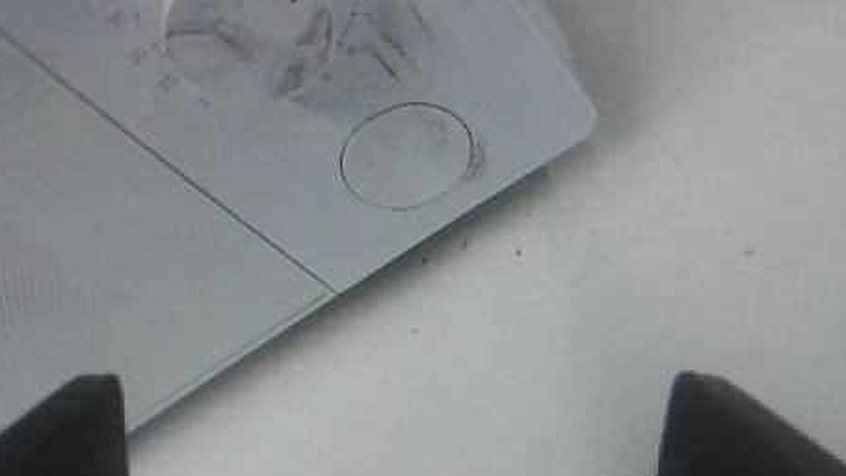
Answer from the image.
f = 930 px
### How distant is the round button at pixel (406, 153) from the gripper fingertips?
~13 centimeters

